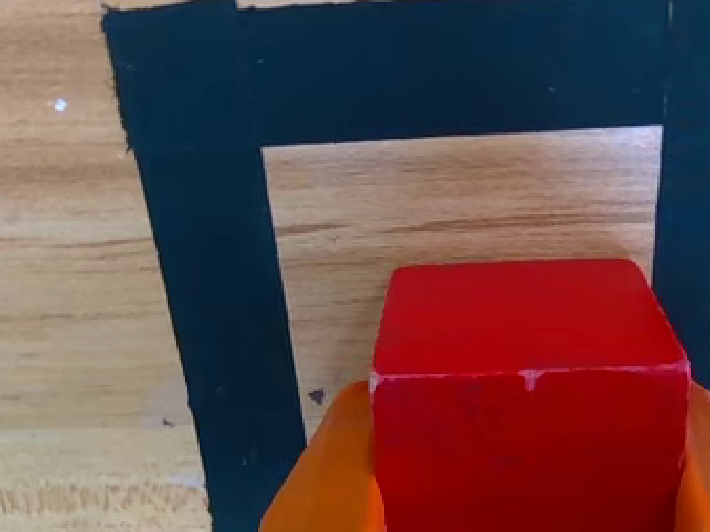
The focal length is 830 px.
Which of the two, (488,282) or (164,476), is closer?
(488,282)

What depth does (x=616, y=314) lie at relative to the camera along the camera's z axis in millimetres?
111

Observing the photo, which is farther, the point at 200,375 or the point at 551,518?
the point at 200,375

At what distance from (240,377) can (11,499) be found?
0.178 feet

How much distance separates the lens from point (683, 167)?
127 mm

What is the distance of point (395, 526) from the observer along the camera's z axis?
109mm

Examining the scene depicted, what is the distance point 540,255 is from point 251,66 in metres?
0.053

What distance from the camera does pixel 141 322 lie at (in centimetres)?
14.7

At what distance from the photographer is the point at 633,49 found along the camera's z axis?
4.81 inches

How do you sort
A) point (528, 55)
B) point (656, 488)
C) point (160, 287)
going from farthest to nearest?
1. point (160, 287)
2. point (528, 55)
3. point (656, 488)

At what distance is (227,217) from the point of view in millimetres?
139

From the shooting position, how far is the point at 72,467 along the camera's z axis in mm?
160

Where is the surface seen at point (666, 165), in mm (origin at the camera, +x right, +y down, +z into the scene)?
(49, -16, 127)

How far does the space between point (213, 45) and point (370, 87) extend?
0.024 m

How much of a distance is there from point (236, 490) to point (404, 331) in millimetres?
64

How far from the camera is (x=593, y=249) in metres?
0.133

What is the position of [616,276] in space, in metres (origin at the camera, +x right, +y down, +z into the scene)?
(0.041, 0.001, 0.126)
